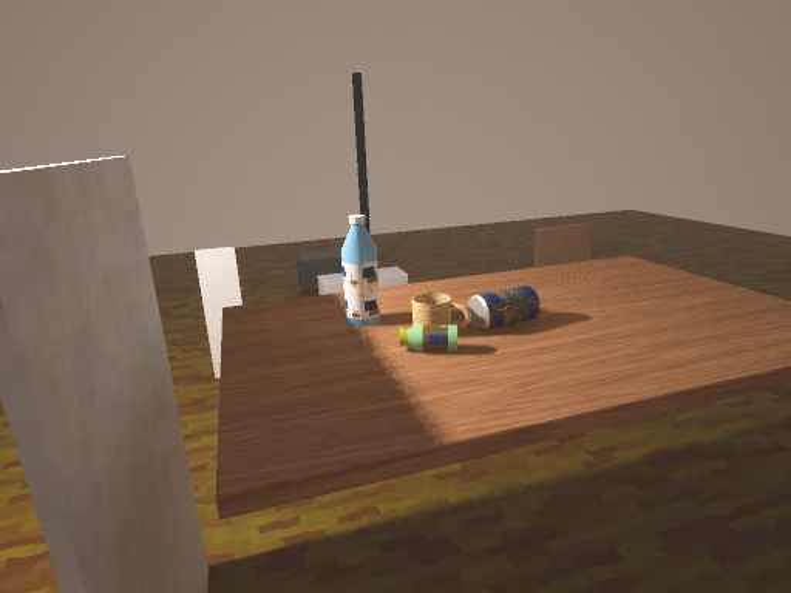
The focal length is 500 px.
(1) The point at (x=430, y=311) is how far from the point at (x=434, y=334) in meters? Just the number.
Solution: 0.07
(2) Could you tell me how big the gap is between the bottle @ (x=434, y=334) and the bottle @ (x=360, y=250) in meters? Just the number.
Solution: 0.11
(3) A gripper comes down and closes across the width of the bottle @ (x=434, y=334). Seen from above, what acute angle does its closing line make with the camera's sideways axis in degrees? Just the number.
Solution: 82
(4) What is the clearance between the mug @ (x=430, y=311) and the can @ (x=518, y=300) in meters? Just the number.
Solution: 0.02
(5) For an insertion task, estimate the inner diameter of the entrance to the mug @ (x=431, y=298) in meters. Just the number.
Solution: 0.07
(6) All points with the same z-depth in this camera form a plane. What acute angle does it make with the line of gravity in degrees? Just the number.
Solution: 18
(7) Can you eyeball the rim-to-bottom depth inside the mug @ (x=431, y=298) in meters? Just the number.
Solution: 0.06
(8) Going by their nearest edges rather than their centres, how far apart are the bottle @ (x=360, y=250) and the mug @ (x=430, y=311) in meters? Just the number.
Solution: 0.08
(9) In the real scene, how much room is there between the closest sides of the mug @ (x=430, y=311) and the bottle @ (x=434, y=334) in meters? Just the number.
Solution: 0.03
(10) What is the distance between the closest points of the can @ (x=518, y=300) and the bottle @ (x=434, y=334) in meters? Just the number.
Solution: 0.07
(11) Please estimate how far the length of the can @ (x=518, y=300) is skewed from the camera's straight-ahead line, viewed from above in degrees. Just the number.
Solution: 64
